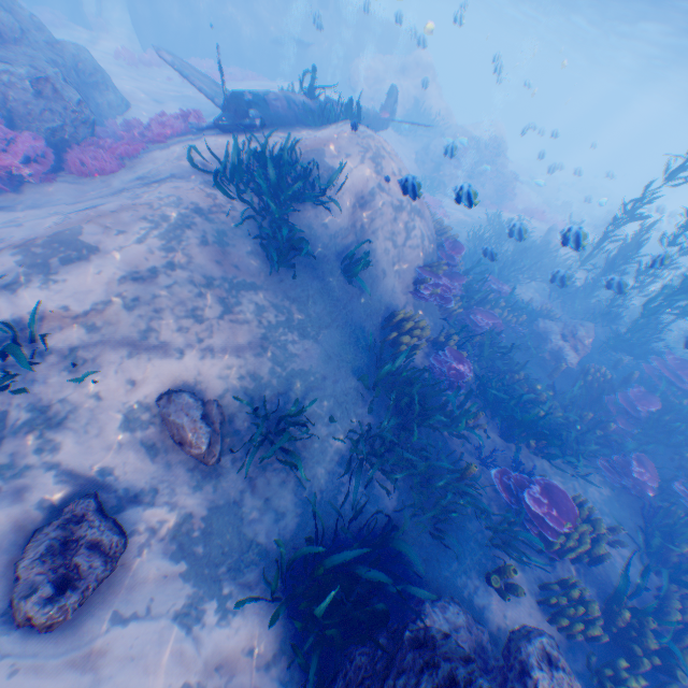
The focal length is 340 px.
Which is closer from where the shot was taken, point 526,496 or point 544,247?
point 526,496

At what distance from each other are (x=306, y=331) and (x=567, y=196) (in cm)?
4719

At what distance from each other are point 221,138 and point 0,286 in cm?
650

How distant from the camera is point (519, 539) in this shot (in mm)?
6523

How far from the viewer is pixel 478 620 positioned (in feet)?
17.9

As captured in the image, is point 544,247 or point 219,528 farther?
point 544,247

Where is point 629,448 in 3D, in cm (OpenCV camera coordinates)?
(742, 273, 895)

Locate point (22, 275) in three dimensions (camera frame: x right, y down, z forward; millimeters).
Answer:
(-5060, -1073, 5406)

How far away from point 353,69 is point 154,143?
66.6 ft

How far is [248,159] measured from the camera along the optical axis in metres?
7.73

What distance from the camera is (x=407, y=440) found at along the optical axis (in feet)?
24.0

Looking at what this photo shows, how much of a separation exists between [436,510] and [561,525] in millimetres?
2507

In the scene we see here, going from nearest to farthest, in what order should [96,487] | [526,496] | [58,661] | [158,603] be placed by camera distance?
[58,661]
[158,603]
[96,487]
[526,496]

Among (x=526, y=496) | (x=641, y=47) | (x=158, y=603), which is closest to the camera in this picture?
(x=158, y=603)

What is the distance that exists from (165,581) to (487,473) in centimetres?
627

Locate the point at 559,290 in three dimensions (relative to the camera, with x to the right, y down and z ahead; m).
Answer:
(8.97, -2.22, 14.32)

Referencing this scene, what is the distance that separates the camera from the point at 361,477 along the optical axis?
20.9ft

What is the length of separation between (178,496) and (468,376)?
7.22m

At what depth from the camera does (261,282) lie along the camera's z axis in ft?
23.3

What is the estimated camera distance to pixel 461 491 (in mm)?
6922

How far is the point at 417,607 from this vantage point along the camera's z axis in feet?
16.5

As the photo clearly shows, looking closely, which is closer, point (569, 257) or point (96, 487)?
point (96, 487)

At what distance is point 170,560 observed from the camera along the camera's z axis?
4.54 metres
